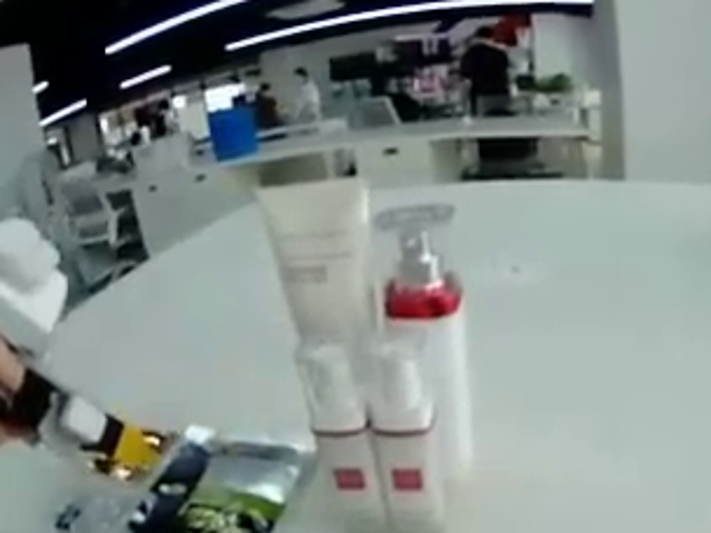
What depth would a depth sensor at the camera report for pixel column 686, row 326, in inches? roughly 15.6 inches
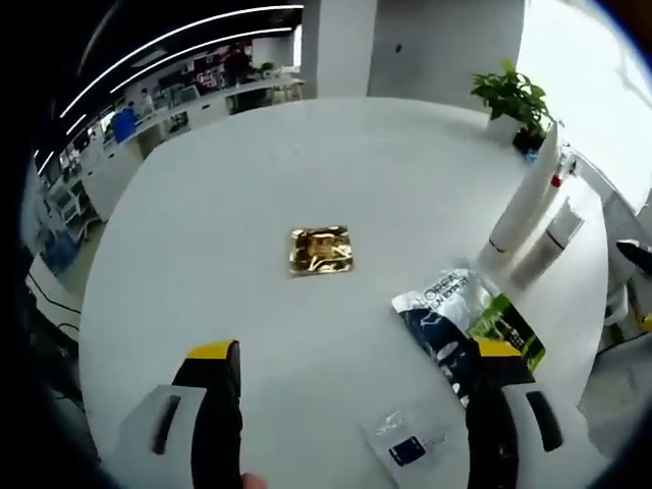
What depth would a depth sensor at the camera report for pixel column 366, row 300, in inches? roughly 7.6 inches
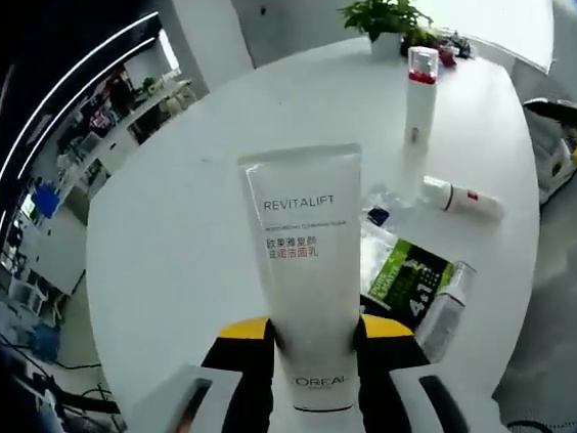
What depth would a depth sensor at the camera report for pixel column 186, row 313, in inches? roughly 9.3 inches
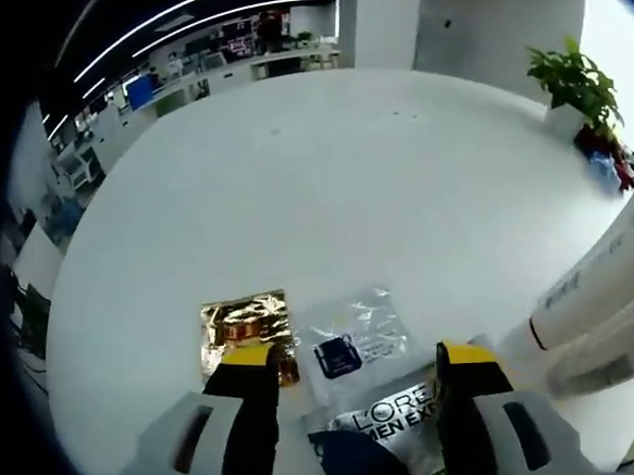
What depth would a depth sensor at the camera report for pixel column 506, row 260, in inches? roughly 5.6 inches
